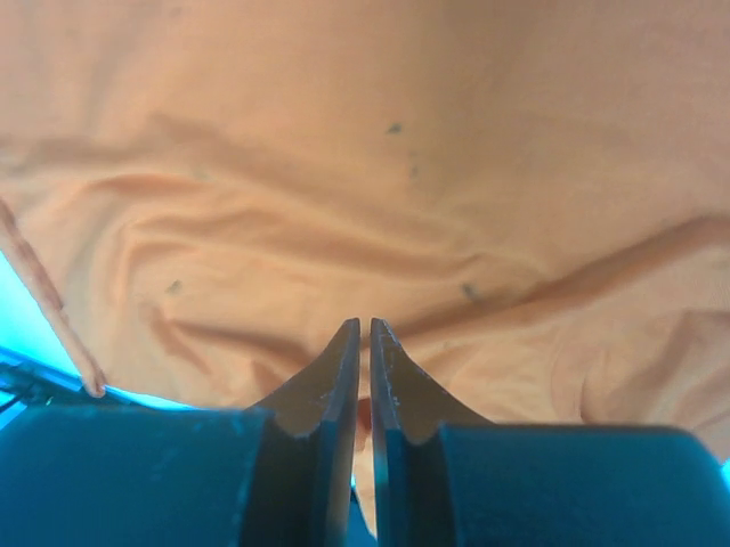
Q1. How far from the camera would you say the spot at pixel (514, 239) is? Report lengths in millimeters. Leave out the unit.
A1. 183

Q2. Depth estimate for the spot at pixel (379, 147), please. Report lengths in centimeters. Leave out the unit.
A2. 17.9

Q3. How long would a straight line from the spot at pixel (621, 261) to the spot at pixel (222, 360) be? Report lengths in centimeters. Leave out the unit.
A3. 25.9

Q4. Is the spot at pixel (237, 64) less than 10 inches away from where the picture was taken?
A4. Yes.

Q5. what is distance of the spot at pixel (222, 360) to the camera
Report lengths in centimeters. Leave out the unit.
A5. 32.0

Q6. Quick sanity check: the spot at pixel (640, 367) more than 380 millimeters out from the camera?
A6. No.

